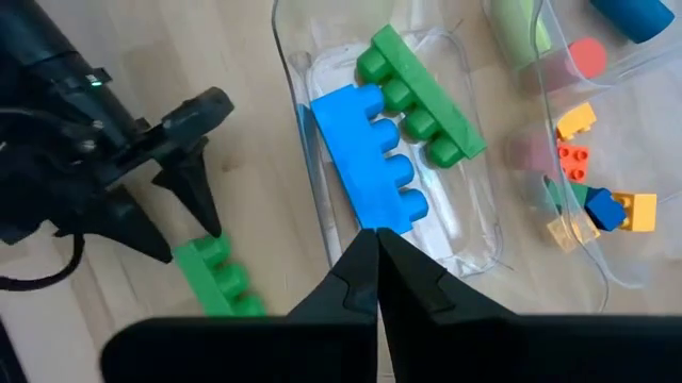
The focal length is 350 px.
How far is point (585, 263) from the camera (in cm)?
32.2
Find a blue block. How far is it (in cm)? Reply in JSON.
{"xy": [604, 211], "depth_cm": 28.3}
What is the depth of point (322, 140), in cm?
31.1
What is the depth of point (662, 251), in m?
0.324
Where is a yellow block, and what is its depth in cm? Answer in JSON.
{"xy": [637, 203], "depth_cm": 28.5}
